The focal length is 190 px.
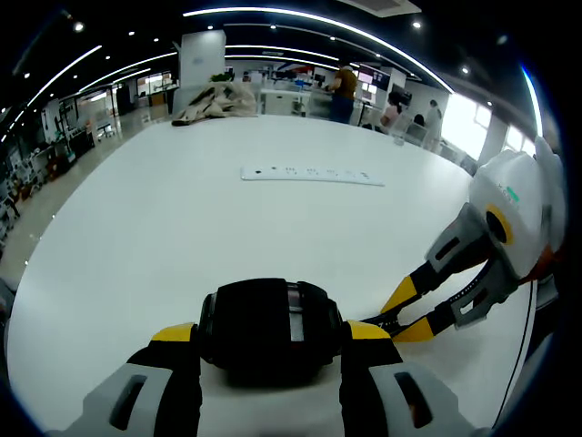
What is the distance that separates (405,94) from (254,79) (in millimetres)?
3927

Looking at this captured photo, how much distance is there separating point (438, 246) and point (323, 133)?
598mm

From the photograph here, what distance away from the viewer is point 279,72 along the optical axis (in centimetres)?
401.4

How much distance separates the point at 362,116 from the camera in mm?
2776

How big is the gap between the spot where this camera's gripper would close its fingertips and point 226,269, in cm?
9.3

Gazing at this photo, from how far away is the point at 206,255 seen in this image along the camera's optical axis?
19.7 centimetres

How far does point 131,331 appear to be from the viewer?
4.79 inches

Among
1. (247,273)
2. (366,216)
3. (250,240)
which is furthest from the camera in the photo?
(366,216)

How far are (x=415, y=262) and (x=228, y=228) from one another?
0.839ft

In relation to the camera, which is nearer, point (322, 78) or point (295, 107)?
point (295, 107)

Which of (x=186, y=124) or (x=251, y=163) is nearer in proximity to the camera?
(x=251, y=163)

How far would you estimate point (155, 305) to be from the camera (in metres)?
0.147

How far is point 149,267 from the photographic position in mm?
175

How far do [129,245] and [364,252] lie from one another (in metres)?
0.298

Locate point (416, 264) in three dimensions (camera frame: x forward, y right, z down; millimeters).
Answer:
(215, 189, 46)

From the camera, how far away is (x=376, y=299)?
6.91 inches

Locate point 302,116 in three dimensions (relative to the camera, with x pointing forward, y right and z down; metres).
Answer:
(2.764, 0.383, -1.896)

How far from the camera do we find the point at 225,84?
2.595 feet

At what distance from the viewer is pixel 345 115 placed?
235.4cm

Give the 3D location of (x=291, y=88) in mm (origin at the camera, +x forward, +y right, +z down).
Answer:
(4125, 329, -3797)

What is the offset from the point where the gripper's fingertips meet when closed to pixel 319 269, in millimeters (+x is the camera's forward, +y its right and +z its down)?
(83, 39, -17)

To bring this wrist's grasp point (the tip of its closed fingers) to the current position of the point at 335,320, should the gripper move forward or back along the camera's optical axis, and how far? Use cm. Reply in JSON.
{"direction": "back", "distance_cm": 2.5}

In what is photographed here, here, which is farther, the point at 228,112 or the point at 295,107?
the point at 295,107

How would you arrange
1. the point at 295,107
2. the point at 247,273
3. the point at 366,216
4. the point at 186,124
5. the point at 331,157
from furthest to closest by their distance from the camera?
the point at 295,107, the point at 186,124, the point at 331,157, the point at 366,216, the point at 247,273

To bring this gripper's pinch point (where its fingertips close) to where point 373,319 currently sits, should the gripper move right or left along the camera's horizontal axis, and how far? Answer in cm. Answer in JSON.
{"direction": "right", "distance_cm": 8.4}

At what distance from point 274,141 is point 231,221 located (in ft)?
1.070

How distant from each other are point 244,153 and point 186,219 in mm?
231
